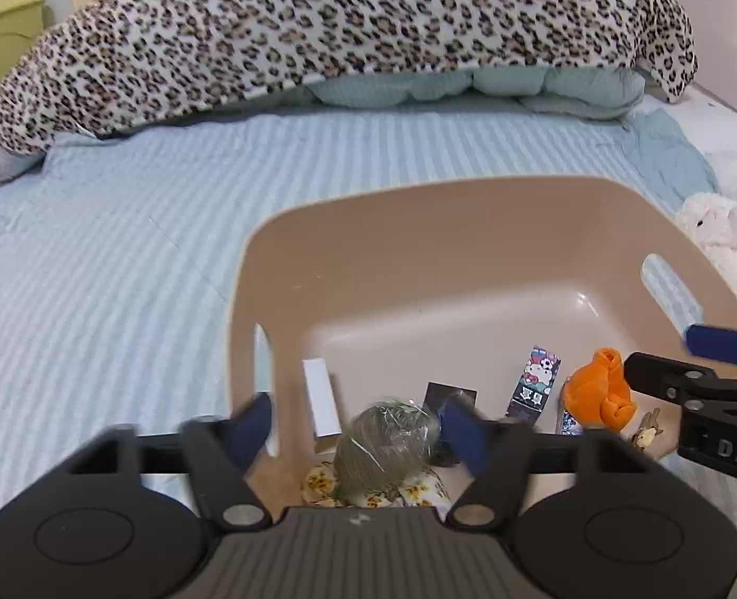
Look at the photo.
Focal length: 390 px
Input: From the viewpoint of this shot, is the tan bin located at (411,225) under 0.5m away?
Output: yes
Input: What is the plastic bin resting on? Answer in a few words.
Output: A striped bed sheet
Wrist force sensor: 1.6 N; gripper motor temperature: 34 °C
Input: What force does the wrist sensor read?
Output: The wrist force sensor reads 1.6 N.
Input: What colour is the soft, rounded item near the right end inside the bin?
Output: The soft, rounded item is orange.
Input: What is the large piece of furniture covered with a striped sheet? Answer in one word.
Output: Bed
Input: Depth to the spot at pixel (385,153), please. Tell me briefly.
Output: Its depth is about 0.515m.
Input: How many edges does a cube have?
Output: A cube has 12 edges.
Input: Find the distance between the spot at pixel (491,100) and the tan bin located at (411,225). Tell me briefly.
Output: Roughly 0.577m.
